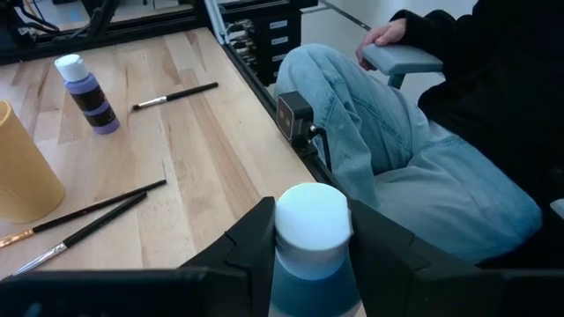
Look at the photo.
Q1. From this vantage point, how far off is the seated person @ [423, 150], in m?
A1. The depth is 0.570 m.

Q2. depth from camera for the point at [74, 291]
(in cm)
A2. The depth is 3.6 cm.

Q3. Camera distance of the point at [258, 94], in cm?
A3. The point at [258, 94] sits about 44.2 cm away.

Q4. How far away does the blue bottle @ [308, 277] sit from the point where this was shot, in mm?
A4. The depth is 95 mm.

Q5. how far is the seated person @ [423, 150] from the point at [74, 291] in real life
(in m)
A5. Just about 0.617 m.

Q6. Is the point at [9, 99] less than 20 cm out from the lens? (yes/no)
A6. No

